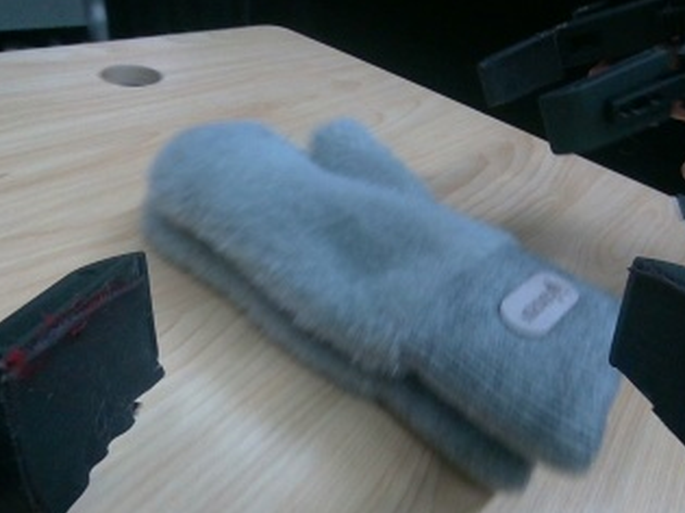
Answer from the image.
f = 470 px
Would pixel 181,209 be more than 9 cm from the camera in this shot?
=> yes
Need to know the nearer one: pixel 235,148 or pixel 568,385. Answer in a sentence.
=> Of pixel 235,148 and pixel 568,385, the camera is closer to pixel 568,385.
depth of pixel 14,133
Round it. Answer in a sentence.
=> The camera is separated from pixel 14,133 by 30 cm.
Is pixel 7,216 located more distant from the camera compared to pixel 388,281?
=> yes
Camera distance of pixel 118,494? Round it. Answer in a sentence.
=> Looking through the camera, pixel 118,494 is about 15 cm away.
